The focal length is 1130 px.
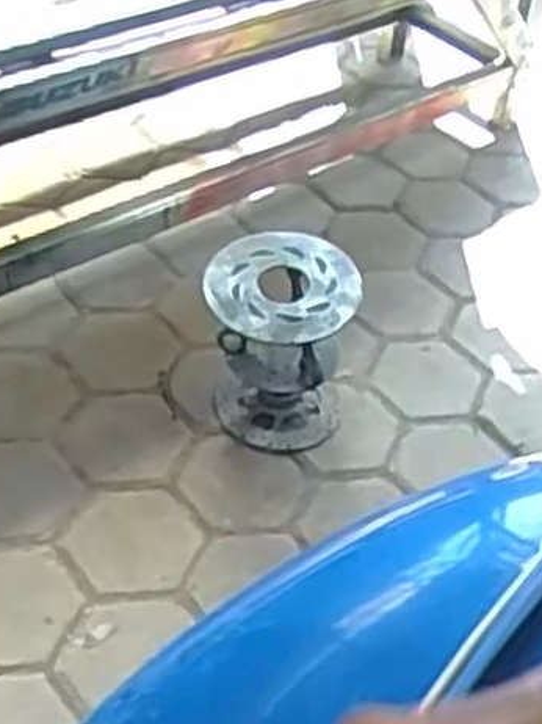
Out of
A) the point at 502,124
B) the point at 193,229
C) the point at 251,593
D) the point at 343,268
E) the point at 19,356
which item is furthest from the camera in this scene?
the point at 502,124

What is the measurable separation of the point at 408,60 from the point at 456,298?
98.6cm

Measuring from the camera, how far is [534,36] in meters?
2.587

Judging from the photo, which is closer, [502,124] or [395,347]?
[395,347]

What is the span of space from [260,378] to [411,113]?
84.4 centimetres

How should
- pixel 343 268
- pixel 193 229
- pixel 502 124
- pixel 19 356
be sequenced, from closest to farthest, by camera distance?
pixel 343 268
pixel 19 356
pixel 193 229
pixel 502 124

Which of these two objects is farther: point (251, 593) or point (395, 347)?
point (395, 347)

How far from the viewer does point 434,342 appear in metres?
2.047

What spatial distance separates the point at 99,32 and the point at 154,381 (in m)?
0.580

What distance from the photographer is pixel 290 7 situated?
1.978 m

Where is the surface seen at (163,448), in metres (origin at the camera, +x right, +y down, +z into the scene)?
(-0.171, 0.137, 1.844)

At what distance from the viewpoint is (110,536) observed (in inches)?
67.19

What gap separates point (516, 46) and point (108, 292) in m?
1.139

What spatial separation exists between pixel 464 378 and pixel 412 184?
2.016ft

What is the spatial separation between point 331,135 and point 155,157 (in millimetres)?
382

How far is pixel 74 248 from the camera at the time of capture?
6.386ft

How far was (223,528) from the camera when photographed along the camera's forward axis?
1707 millimetres

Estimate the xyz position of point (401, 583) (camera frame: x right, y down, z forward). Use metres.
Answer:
(0.092, 0.155, 0.809)

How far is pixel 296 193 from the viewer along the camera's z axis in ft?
7.462

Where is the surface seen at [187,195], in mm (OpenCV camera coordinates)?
(-153, -306, 2060)

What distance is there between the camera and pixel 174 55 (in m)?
1.817

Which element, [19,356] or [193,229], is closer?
[19,356]

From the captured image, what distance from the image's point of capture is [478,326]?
2097 millimetres
